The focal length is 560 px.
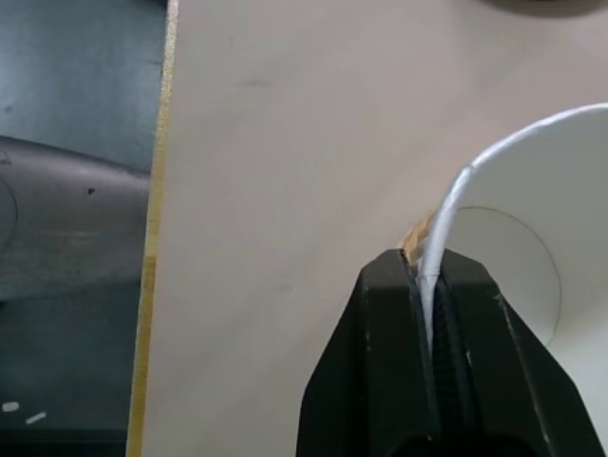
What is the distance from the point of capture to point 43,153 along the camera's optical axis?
33.2 cm

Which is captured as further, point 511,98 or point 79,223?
point 79,223

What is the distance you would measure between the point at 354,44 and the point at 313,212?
0.179 ft

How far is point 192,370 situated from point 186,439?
0.019m

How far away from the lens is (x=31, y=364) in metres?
0.875

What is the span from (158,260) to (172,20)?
0.243 feet

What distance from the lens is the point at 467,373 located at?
64 millimetres

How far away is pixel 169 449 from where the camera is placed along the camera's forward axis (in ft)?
0.548

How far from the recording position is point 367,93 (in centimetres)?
17.3

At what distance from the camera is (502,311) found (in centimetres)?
7.0

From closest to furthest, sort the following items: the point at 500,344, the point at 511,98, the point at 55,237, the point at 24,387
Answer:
the point at 500,344 < the point at 511,98 < the point at 55,237 < the point at 24,387

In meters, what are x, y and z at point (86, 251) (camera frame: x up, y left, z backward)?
(-0.014, 0.129, -0.350)

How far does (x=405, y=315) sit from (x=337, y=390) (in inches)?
0.48

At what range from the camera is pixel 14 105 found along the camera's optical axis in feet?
3.105

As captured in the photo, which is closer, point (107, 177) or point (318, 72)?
point (318, 72)

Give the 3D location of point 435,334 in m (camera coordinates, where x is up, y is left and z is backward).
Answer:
(-0.014, -0.017, -0.073)

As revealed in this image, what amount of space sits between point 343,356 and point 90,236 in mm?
307

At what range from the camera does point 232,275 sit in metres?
0.170

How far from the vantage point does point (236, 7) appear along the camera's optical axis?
0.174m

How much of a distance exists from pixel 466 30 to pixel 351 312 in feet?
0.431

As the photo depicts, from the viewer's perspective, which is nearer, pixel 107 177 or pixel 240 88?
pixel 240 88

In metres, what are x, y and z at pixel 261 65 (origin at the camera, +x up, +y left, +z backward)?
(0.050, 0.013, -0.173)

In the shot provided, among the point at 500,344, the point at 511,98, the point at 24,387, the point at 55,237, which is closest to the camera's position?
the point at 500,344
